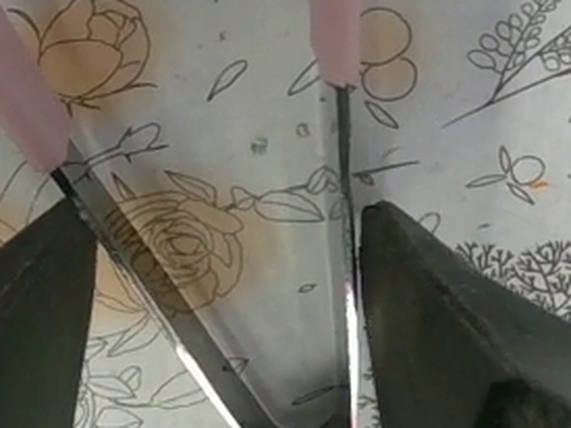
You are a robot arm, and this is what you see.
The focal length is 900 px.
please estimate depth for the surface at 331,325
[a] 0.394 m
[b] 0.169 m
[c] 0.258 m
[b] 0.169 m
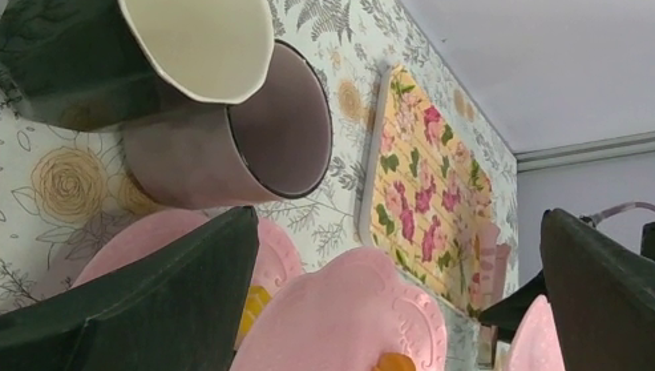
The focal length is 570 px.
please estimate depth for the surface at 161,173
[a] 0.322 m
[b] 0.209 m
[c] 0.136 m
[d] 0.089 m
[a] 0.322 m
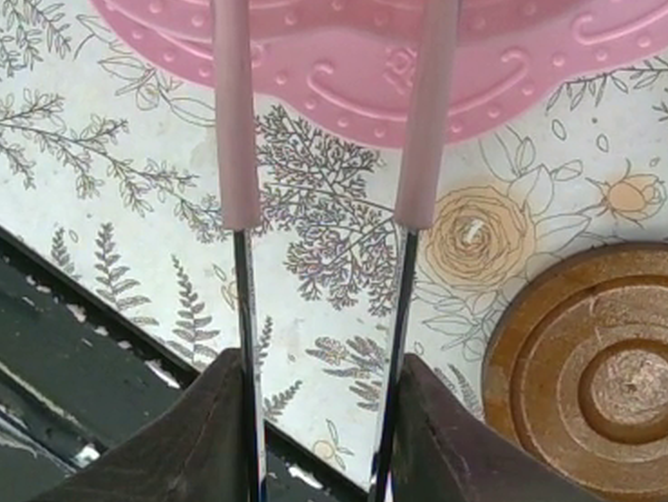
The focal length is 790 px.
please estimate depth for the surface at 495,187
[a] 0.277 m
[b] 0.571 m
[a] 0.277 m
